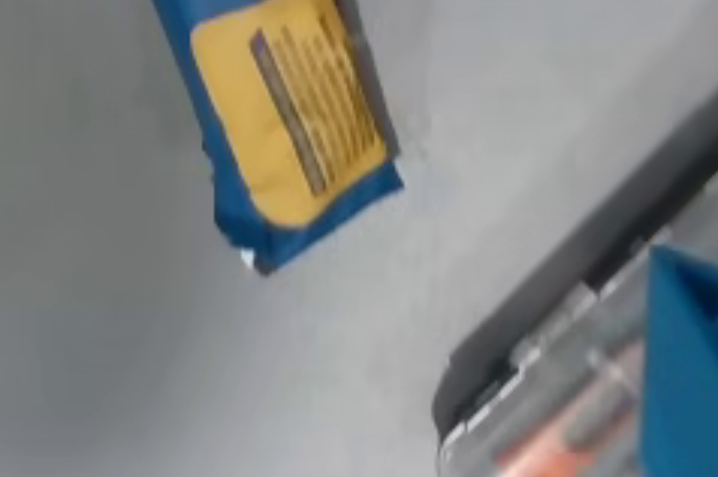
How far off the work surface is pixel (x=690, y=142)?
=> 0.0cm
